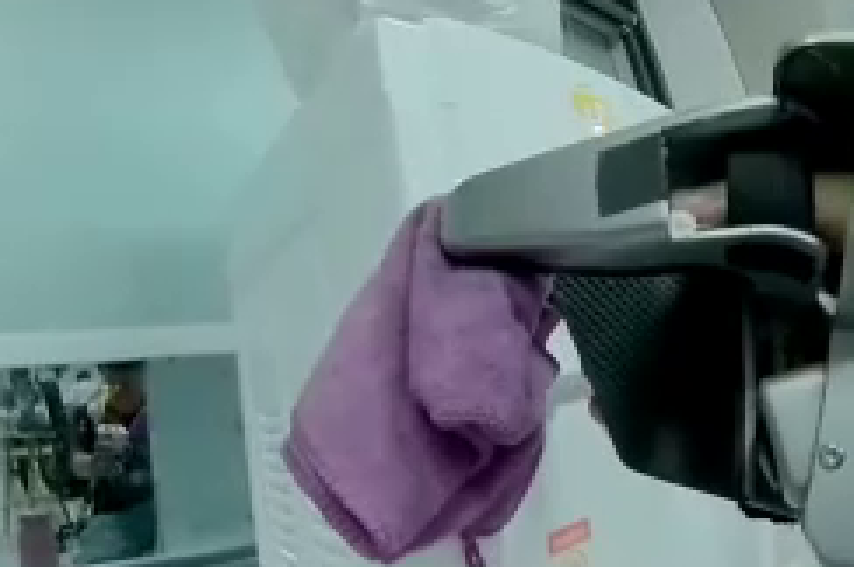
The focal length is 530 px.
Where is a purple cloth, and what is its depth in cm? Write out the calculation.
Pixel: (414, 446)
Opposite edges: (334, 336), (536, 468)
Apparent size = √((536 − 334)² + (468 − 336)²) = 241 px
True size ≈ 7.4 cm
Distance = focal length × true size ÷ apparent size = 530 × 7.4 ÷ 241 = 16.3 cm
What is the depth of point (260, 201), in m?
0.349
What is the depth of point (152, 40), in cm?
84.7
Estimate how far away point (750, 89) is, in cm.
130.7
